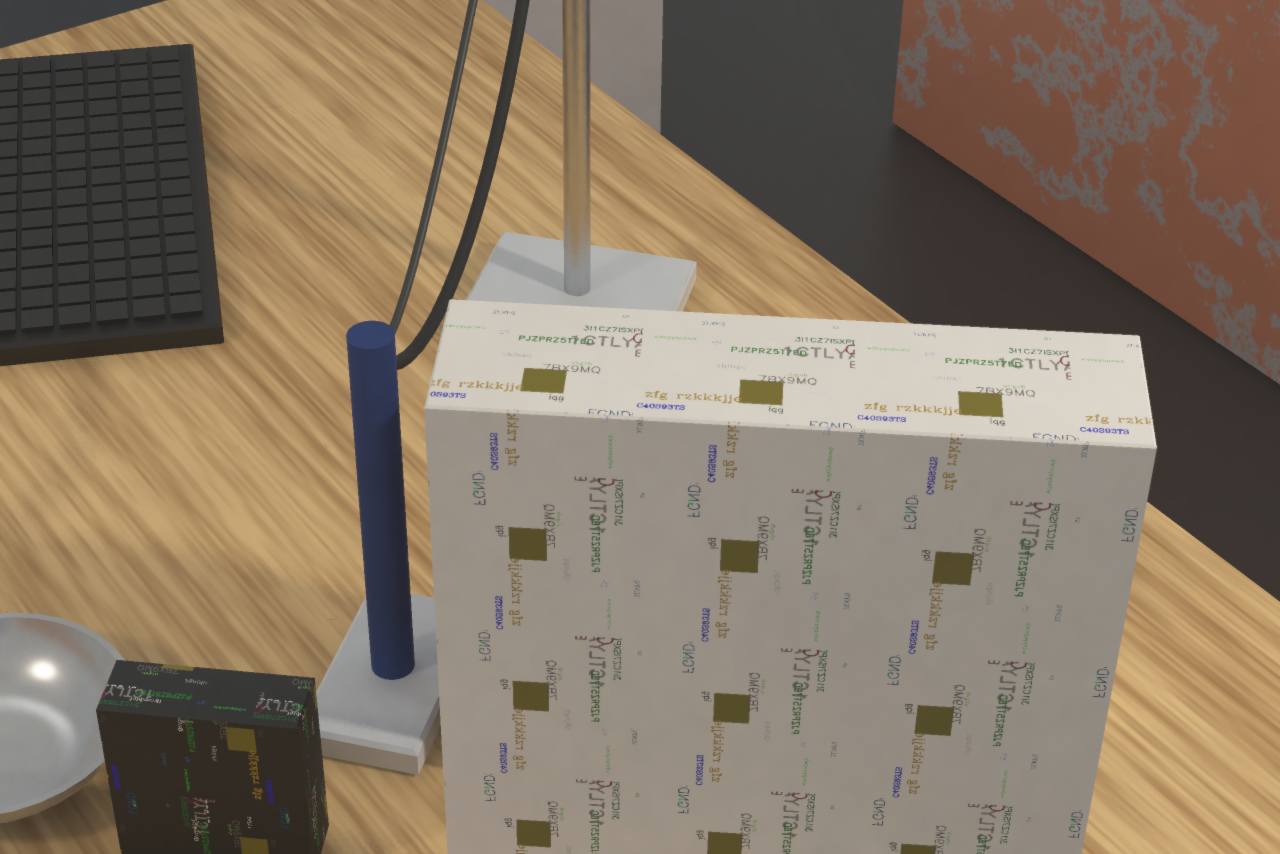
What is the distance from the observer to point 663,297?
4.194 feet

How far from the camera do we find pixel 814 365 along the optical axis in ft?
2.436

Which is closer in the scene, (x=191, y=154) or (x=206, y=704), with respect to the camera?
(x=206, y=704)

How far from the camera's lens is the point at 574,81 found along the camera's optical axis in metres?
1.198

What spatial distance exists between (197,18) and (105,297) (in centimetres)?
33.3

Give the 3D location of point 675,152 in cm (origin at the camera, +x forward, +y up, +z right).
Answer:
(142.1, 16.1, 2.1)

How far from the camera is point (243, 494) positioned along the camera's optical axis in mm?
1170

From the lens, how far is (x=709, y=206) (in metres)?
1.376

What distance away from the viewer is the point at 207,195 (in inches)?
53.32

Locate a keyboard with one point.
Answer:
(104,207)

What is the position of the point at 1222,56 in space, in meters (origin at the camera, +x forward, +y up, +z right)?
(2.277, 0.348, 0.547)

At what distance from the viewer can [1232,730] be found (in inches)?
41.45

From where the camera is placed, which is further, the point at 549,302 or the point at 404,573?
the point at 549,302

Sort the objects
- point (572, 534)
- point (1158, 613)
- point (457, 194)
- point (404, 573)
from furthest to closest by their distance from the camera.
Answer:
point (457, 194) > point (1158, 613) > point (404, 573) > point (572, 534)

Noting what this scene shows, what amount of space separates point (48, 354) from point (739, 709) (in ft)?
1.905

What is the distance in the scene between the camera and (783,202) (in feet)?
8.597

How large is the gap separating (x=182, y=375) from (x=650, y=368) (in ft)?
1.828

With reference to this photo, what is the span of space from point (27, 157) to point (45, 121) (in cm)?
4.2
